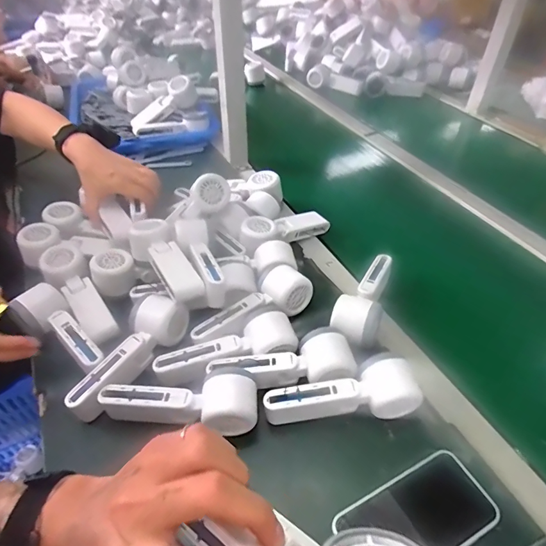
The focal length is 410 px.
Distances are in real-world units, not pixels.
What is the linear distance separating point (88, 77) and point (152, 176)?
633mm

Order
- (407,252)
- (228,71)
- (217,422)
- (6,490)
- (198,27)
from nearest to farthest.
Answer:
(6,490), (217,422), (228,71), (407,252), (198,27)

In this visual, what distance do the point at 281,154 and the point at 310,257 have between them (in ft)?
1.20

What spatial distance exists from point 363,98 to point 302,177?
41.1cm

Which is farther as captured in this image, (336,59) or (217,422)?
(336,59)

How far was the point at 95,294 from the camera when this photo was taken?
56.0 cm

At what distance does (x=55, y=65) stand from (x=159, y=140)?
1.713 ft

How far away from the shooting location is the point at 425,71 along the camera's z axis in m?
1.20

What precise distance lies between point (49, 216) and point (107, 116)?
0.45m

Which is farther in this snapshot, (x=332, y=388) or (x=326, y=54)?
(x=326, y=54)

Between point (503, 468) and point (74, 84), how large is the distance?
1228 mm

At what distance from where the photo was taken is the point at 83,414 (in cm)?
43.8

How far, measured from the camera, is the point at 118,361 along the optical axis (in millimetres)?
459

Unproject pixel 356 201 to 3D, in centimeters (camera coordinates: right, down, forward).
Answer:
(20.3, -17.3, 99.1)

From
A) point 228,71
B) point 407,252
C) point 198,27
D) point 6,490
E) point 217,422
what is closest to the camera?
point 6,490

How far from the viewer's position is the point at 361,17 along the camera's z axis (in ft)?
4.08

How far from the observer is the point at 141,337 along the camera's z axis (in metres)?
0.48

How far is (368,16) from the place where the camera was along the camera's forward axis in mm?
1241

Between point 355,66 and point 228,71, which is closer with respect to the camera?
point 228,71

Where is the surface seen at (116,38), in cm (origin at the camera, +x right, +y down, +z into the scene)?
(-48.8, -73.3, 127.5)

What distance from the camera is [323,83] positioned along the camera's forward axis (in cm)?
119.9

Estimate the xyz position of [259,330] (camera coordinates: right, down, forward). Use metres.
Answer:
(-0.016, 0.068, 0.483)

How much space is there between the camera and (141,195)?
2.181 feet
